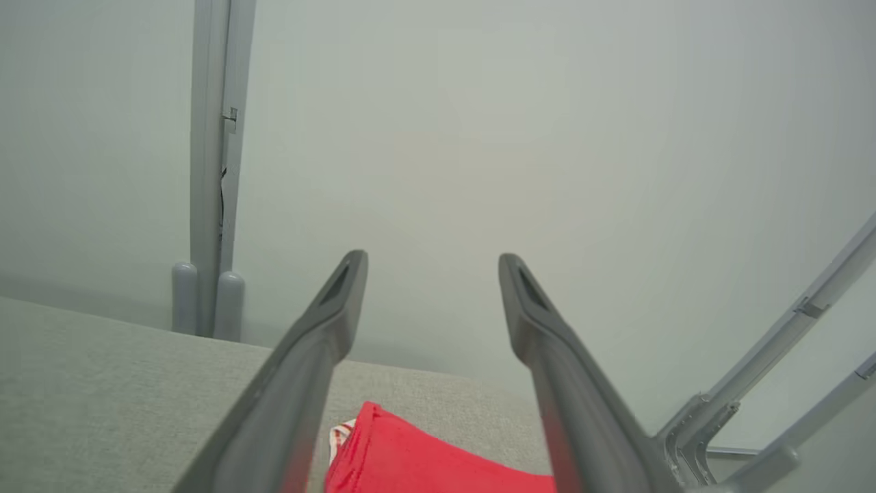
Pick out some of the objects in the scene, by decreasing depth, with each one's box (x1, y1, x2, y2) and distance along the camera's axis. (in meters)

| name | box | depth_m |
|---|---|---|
| white striped cloth | [329, 419, 356, 464] | 0.248 |
| red cloth | [325, 402, 555, 493] | 0.216 |

